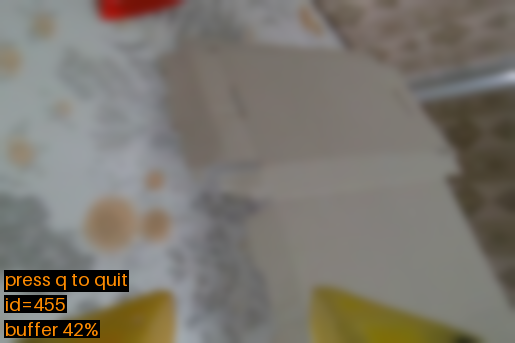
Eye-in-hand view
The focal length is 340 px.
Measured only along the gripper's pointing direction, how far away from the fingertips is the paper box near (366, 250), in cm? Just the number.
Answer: 14
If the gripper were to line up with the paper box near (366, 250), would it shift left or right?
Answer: right
